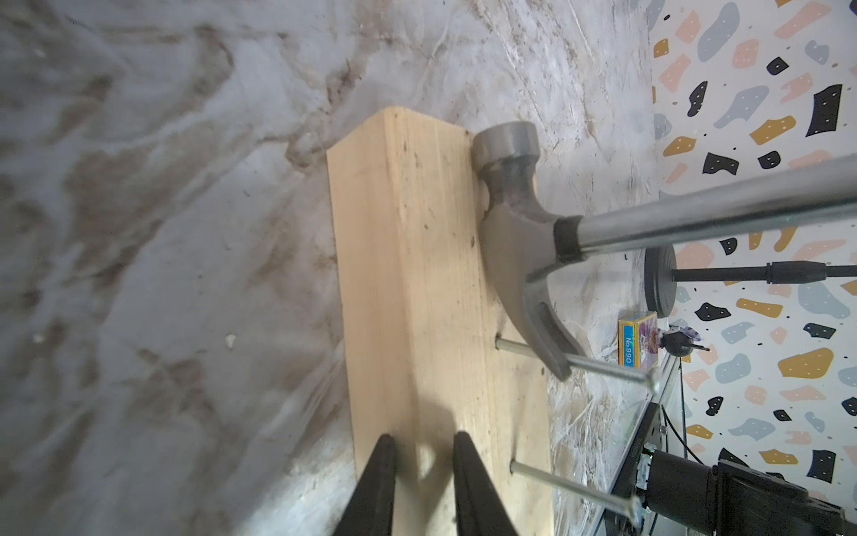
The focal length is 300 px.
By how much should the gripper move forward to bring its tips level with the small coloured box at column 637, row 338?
196 millimetres
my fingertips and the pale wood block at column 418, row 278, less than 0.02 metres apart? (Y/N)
N
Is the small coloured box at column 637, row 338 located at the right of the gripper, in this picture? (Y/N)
Y
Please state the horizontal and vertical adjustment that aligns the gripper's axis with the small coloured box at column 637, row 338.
right by 229 millimetres, down by 111 millimetres
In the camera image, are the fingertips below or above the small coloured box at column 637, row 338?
below
